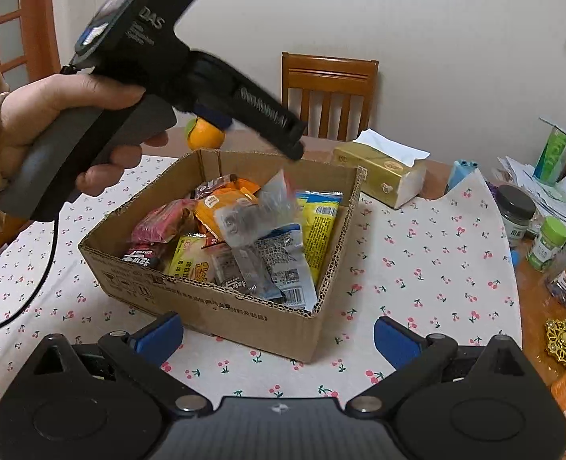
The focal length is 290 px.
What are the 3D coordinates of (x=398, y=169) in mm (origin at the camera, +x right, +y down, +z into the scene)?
(170, -90, 410)

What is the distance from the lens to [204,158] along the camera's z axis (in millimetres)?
445

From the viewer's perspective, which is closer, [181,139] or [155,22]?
[155,22]

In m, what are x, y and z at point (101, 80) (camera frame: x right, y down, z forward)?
(-0.098, -0.084, 0.126)

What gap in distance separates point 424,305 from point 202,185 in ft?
1.134

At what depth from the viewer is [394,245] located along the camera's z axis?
1.222 feet

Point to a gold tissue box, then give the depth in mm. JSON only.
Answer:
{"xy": [382, 170], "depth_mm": 419}

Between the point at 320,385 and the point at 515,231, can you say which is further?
the point at 515,231

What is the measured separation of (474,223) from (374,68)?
0.873m

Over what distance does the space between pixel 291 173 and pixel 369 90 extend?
2.788 ft

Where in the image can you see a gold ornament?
(565, 342)

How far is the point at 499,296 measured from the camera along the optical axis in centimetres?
29.1

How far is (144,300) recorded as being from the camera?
269 millimetres

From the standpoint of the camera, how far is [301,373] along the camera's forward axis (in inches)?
9.53

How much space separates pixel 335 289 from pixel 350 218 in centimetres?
8.0

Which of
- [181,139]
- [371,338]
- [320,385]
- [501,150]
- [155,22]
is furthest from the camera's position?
[501,150]

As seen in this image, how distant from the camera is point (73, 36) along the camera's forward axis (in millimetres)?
1245

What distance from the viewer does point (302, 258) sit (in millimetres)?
301

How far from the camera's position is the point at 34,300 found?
289 millimetres

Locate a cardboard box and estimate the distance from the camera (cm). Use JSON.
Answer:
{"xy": [226, 306], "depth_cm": 22.1}
